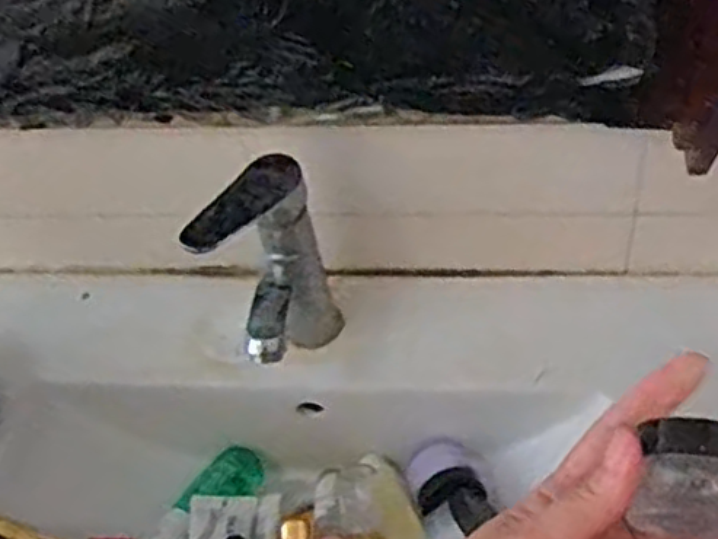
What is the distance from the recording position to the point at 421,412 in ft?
2.570

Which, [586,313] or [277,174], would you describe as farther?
[586,313]

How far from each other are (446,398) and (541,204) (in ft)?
0.607

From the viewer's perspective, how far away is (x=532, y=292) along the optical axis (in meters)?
0.775

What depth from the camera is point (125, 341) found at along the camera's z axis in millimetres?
790

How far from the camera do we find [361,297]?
781 millimetres

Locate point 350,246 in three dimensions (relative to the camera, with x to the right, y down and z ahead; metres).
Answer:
(-0.007, -0.018, 0.764)

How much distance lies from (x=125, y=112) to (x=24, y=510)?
0.315m

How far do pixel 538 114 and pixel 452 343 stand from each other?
0.228 m

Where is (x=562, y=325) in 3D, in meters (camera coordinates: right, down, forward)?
(0.173, 0.048, 0.771)

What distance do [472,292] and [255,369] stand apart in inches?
7.71

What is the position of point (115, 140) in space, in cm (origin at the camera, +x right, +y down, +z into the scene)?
(-20.2, -10.7, 78.3)

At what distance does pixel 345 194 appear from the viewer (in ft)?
2.360

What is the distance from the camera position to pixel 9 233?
840 millimetres

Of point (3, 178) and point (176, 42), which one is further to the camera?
point (3, 178)

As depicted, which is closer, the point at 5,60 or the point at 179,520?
the point at 5,60

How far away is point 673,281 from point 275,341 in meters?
0.342

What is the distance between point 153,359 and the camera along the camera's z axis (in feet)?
2.561

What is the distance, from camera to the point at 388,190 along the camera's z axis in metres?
0.716

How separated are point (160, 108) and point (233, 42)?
0.081m

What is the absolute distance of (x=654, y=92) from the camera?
570mm
